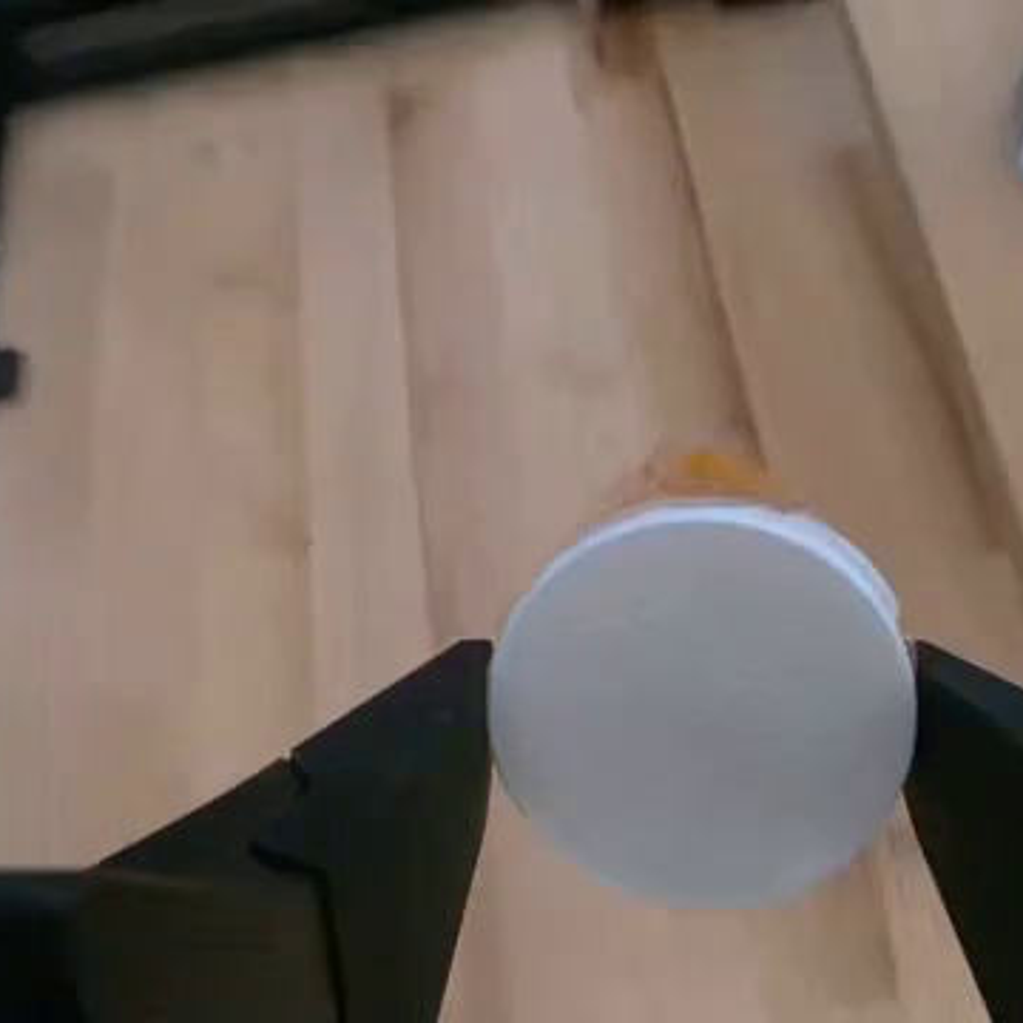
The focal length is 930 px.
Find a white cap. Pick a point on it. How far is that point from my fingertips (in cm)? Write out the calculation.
Where the fingertips would meet: pixel (705, 676), depth ≈ 10.9 cm
White cap: pixel (700, 672), depth ≈ 9.4 cm
Ahead = object depth − fingertip depth = 9.4 − 10.9 = -1.5 cm
Right of the fingertips ≈ -0.2 cm
Down from the fingertips ≈ -0.3 cm
Total distance = √(ahead² + right² + down²) = √((-1.5)² + (-0.2)² + (-0.3)²) = 1.5 cm
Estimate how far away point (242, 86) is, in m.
0.474
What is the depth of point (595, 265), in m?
0.411
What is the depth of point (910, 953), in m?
0.298
